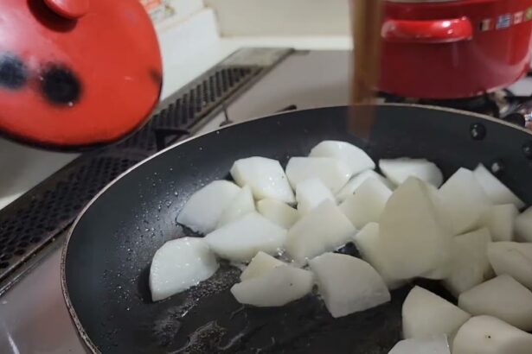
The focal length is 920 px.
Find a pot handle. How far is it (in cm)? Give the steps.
Pixel: (427, 30)
Edges: (381, 31), (472, 29)
Size in pixels = sqrt((472 - 381)^2 + (31 - 29)^2) = 91 px
Real size ≈ 9.0 cm
Depth = focal length * real size / size in pixels = 920 * 9.0 / 91 = 91.0 cm
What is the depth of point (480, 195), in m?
0.849
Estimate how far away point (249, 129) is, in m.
0.956
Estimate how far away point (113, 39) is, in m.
0.972
